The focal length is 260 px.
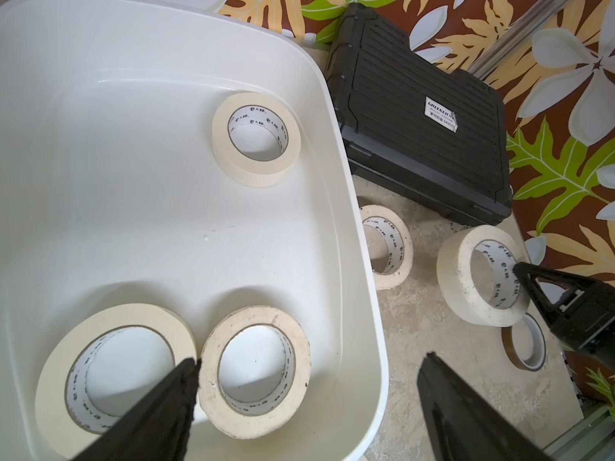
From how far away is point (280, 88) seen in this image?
1.262 ft

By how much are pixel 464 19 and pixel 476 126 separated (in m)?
0.25

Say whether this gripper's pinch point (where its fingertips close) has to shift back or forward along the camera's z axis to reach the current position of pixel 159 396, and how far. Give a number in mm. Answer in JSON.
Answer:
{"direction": "back", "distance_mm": 20}

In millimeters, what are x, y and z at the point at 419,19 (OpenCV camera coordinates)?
(226, -398, 508)

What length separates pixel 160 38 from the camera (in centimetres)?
30.8

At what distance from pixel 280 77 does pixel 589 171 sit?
0.61 meters

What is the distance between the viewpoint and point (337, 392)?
30.1 cm

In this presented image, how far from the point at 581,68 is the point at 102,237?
2.772 feet

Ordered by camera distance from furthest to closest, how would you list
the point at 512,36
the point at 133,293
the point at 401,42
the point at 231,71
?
the point at 512,36, the point at 401,42, the point at 231,71, the point at 133,293

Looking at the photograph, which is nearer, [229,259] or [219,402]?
[219,402]

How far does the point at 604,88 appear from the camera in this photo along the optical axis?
46.1 cm

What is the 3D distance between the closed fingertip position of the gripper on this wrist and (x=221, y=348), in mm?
199

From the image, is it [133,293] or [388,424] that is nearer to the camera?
[133,293]

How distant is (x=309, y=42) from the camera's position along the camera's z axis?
1.674 ft

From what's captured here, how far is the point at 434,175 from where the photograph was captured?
390mm

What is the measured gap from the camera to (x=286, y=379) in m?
0.29

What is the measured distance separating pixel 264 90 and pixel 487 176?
387 millimetres

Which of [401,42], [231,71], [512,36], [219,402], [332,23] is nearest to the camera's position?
[219,402]

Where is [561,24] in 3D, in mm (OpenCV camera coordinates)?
(522, -397, 508)

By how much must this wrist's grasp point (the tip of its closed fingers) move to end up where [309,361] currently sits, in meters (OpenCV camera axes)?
(0.000, 0.087, 0.193)

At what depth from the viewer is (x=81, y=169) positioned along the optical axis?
29.5 cm

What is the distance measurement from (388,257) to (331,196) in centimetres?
14.8

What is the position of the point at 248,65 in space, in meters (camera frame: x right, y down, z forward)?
(-0.082, -0.215, 0.358)

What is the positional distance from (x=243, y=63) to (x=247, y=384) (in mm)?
383

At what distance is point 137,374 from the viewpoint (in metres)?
0.27

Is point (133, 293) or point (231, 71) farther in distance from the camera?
point (231, 71)

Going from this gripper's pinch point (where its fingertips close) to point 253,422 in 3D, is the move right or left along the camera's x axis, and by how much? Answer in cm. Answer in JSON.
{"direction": "left", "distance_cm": 5.5}
